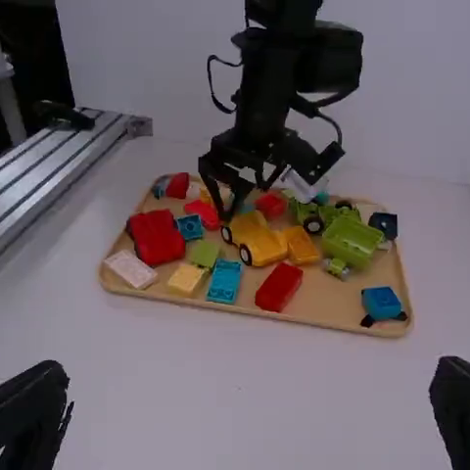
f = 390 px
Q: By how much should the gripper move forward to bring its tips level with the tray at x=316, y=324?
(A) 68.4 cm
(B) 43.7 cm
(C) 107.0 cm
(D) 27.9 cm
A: D
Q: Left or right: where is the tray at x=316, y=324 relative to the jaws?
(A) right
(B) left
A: A
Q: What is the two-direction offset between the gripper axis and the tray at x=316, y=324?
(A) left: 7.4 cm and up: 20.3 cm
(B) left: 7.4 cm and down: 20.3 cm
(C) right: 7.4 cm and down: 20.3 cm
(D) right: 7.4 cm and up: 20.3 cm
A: C
